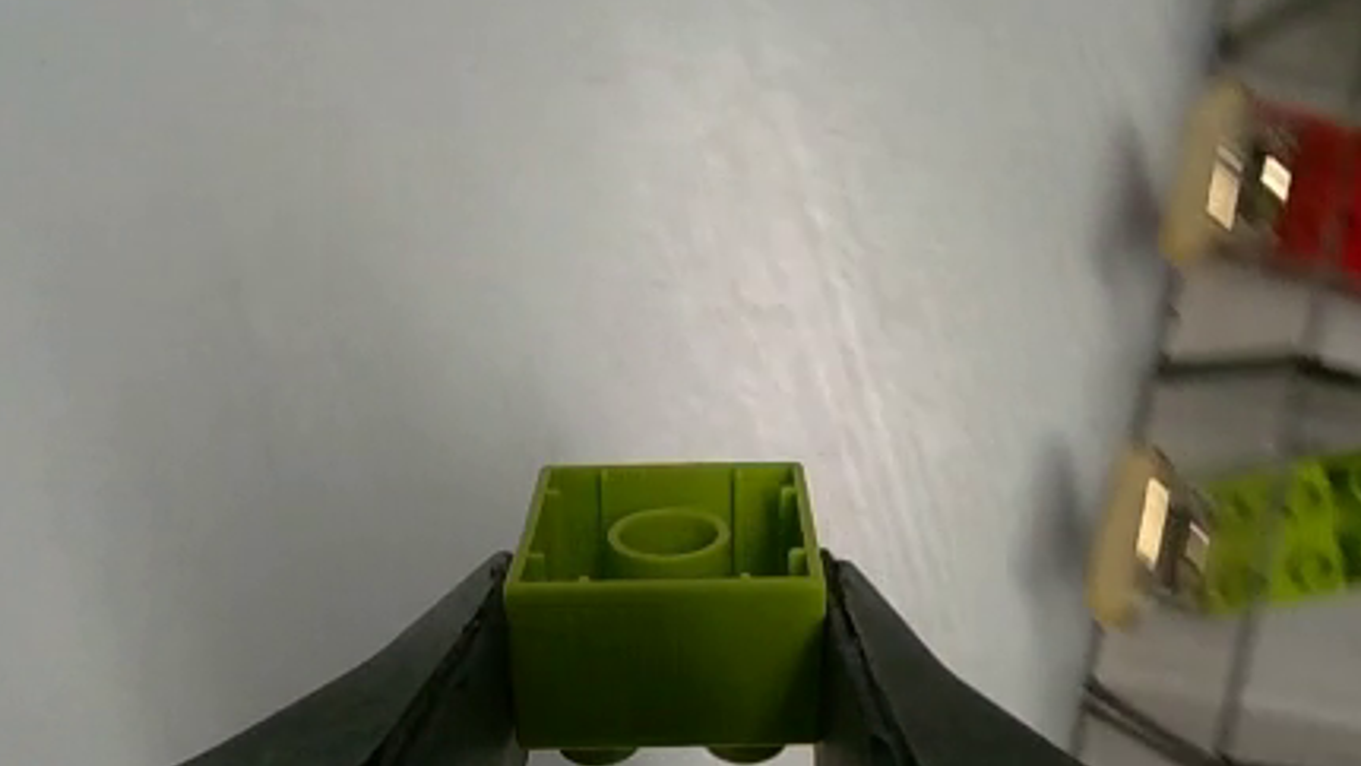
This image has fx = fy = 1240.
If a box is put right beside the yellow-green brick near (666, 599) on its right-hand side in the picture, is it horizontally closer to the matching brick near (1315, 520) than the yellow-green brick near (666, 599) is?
Yes

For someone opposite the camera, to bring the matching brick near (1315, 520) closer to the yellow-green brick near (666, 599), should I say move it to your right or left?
Right

